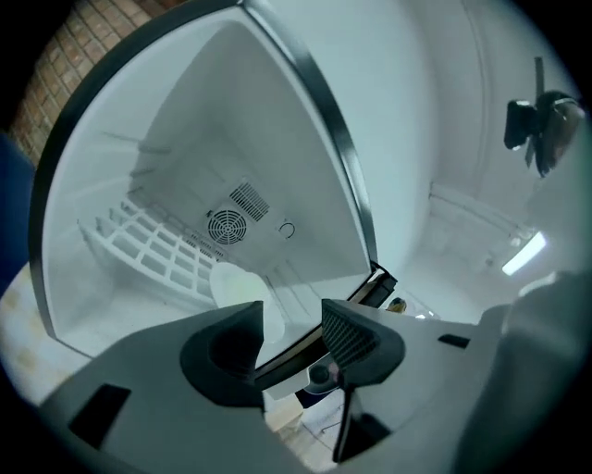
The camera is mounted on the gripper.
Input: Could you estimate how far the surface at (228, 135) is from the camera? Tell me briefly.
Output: Maybe 0.202 meters.
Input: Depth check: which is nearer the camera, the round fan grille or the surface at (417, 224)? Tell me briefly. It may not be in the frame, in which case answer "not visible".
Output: Should be the round fan grille.
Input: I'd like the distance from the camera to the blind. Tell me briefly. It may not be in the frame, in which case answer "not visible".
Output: not visible
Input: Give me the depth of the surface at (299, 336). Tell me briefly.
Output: That's 0.246 meters.
